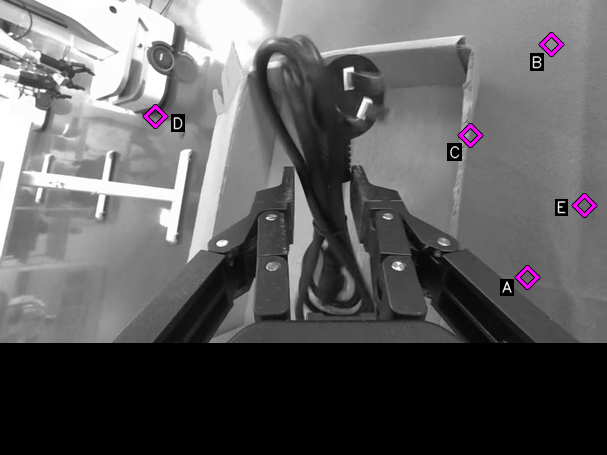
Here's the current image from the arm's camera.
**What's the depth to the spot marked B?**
Approximately 0.184 m.

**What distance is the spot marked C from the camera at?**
Approximately 0.203 m.

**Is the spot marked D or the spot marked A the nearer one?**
The spot marked A.

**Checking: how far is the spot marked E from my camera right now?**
Approximately 0.166 m.

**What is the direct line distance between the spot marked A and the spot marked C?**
Approximately 0.091 m.

